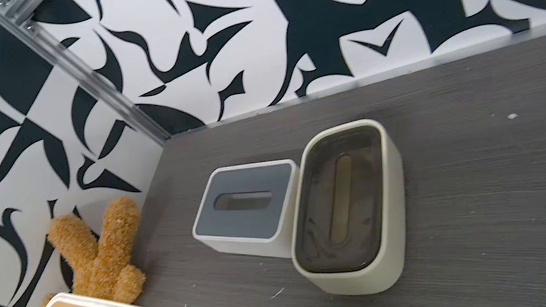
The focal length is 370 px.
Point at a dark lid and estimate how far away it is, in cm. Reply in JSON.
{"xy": [342, 191], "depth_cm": 45.9}
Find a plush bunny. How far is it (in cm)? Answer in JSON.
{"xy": [104, 275], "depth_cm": 69.9}
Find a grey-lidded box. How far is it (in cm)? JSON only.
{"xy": [243, 222], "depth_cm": 54.7}
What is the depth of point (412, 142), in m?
0.503
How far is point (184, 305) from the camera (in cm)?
64.1
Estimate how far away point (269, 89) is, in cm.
72.8
